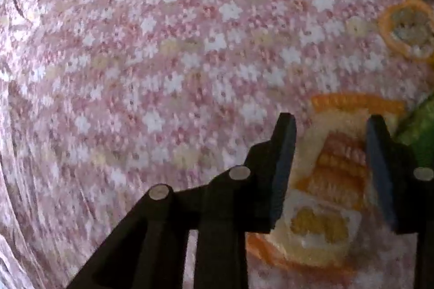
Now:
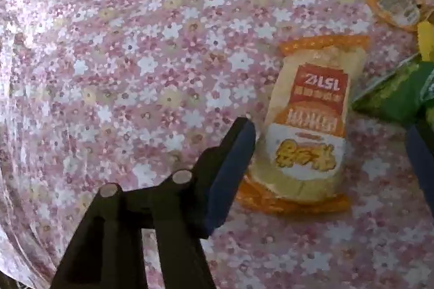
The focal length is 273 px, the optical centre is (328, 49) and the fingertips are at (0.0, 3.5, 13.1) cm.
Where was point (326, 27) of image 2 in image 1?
[339, 67]
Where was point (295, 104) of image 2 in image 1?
[318, 173]
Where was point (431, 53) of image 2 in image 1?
out of view
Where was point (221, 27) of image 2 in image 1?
[227, 75]
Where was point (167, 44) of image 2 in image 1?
[171, 98]
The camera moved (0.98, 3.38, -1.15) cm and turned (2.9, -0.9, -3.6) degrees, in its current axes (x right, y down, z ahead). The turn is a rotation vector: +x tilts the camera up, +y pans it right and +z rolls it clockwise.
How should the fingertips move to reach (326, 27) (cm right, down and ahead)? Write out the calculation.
Match in image 1: (339, 67)
Lens distortion: small
Without the rotation = (339, 67) rotated by (-2.9, 0.9, 3.6) degrees = (342, 82)
Shift in y = 82 - 27 = 55 px
Pixels from centre = 82 - 49 = 33 px
Depth = (focal length * move down - pixels from centre * move ahead) / shift = (273 * 3.38 - 33 * (-1.15)) / 55 = (922.74 - (-37.95)) / 55 = 960.69 / 55 = 17.5 cm
Right of the camera = (x - centre x) * depth / focal length = (326 - 328) * 17.5 / 273 = -0.1 cm
Down from the camera = (y - centre y) * depth / focal length = (27 - 49) * 17.5 / 273 = -1.4 cm
From the fingertips = (right, down, depth) - fingertips = (-0.1, -1.4, 17.5) - (0.0, 3.5, 13.1) = (-0.1, -4.9, 4.4) cm
Between the fingers? no
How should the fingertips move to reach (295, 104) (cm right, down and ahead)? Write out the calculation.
Match in image 1: (318, 173)
Lens distortion: too large to triangulate
Estimated depth ≈ 12.5 cm
Right of the camera = (x - centre x) * depth / focal length = (295 - 328) * 12.5 / 273 = -1.5 cm
Down from the camera = (y - centre y) * depth / focal length = (104 - 49) * 12.5 / 273 = 2.5 cm
From the fingertips = (right, down, depth) - fingertips = (-1.5, 2.5, 12.5) - (0.0, 3.5, 13.1) = (-1.5, -1.0, -0.6) cm
Between the fingers? maybe
